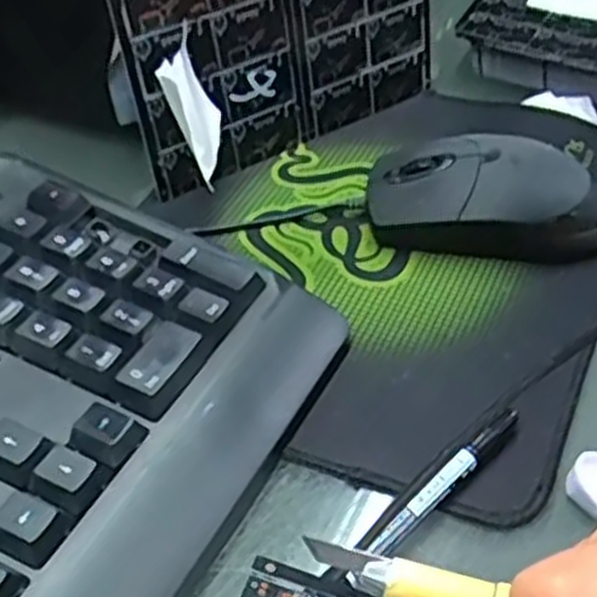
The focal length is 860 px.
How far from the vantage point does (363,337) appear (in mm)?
343

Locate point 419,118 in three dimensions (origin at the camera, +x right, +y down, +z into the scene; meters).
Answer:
(0.066, -0.096, 0.476)

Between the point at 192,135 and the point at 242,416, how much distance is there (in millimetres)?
125

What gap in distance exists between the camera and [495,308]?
0.357m

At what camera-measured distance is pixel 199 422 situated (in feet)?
0.959

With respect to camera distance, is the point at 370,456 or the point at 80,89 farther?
the point at 80,89

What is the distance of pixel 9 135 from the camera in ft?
1.496

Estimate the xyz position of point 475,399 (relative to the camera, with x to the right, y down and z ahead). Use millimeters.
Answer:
(67, 38, 320)

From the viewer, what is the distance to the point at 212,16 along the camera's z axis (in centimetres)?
38.7

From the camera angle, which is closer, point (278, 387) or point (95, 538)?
point (95, 538)

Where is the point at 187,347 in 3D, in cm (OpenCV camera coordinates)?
(-3.8, 1.8, 30.1)

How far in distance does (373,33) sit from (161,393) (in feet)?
0.788

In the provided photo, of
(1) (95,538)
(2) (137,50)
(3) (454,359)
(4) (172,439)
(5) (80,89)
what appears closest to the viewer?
(1) (95,538)

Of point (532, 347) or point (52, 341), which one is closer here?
point (52, 341)

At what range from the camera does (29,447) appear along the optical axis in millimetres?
268

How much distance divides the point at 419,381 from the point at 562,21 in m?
0.272

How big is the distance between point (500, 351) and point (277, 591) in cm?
16.0

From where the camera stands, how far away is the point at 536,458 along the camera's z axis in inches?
11.76

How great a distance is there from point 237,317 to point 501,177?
136 millimetres

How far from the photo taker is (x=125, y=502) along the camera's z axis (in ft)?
0.882

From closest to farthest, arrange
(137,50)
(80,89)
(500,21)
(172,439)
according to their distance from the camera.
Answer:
(172,439)
(137,50)
(80,89)
(500,21)

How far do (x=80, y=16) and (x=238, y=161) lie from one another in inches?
3.48

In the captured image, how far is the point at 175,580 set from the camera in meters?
0.261
